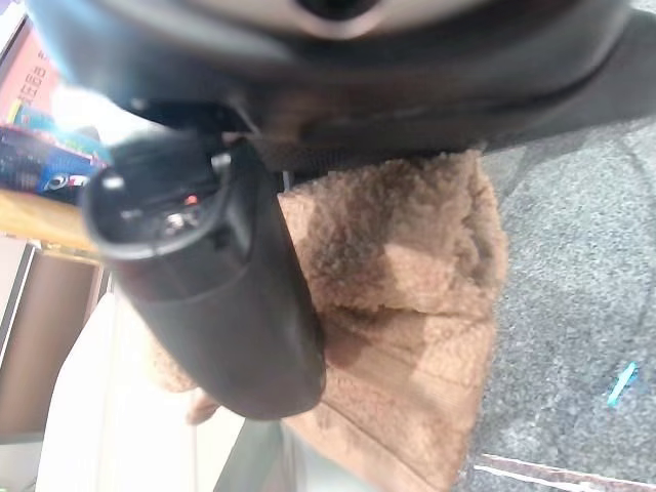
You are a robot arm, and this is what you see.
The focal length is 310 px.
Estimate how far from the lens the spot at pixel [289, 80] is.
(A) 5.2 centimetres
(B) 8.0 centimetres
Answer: A
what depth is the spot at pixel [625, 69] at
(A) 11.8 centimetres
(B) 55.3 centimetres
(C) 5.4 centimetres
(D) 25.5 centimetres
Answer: A
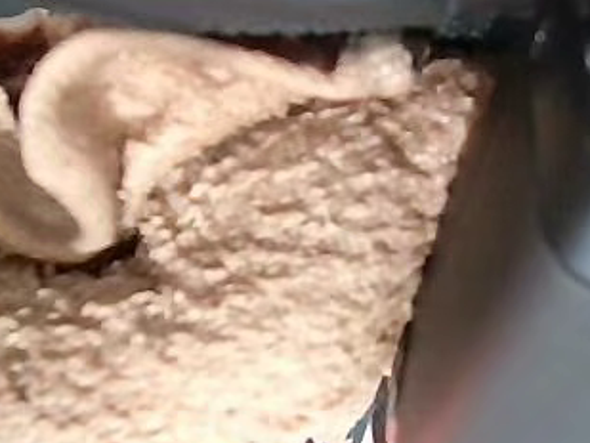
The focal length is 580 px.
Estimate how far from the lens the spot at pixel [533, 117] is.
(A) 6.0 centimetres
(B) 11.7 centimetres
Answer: A
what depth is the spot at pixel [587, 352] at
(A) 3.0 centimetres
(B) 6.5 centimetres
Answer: B
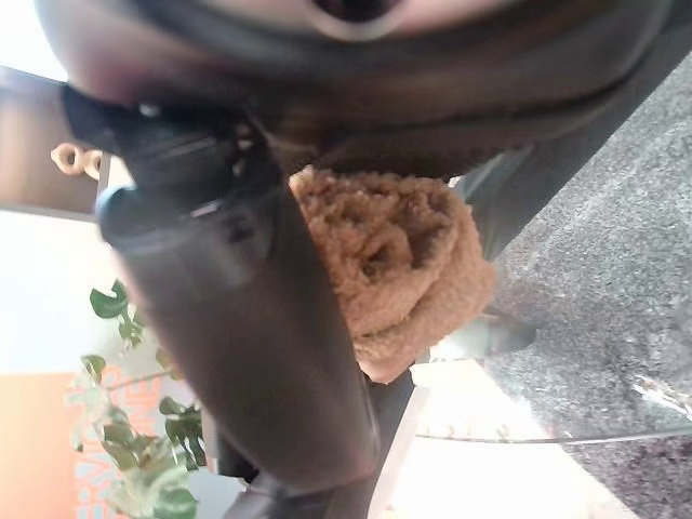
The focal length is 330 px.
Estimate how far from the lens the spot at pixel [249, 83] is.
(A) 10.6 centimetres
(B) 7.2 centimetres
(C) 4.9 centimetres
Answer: C
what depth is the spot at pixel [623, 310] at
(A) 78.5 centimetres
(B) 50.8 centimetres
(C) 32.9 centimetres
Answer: B
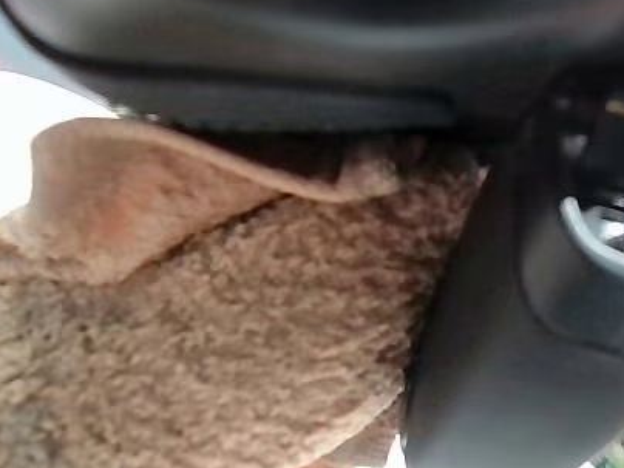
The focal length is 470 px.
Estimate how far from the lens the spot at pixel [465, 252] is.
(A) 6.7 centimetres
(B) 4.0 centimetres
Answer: A
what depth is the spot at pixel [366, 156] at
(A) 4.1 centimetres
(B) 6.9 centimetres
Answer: B
